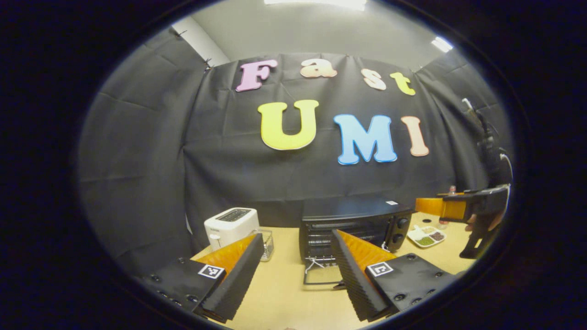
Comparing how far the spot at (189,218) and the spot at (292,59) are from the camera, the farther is the spot at (292,59).
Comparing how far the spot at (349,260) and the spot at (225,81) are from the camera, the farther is the spot at (225,81).
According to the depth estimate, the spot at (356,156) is 75 centimeters from the camera.
